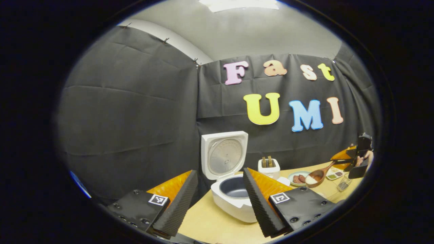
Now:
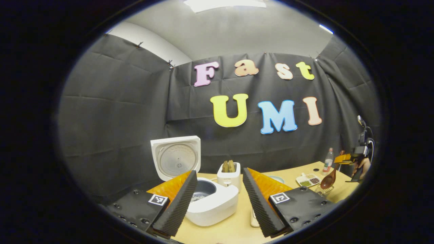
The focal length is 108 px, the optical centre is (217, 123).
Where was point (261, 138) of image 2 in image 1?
[292, 135]
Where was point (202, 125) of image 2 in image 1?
[235, 122]
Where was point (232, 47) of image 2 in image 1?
[251, 47]
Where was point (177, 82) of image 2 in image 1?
[207, 80]
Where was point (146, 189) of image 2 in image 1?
hidden
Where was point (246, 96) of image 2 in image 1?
[278, 95]
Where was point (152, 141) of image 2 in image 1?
[204, 136]
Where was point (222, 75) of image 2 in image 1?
[253, 74]
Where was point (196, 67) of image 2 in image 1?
[225, 65]
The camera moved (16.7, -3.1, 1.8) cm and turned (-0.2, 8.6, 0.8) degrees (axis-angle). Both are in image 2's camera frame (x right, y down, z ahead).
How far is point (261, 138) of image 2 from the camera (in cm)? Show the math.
Match in image 1: (292, 135)
Lens distortion: too large to triangulate
Estimated depth ~ 85.7 cm
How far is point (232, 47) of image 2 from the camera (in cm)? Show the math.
Match in image 1: (251, 47)
Lens distortion: too large to triangulate
Estimated depth ~ 202.1 cm
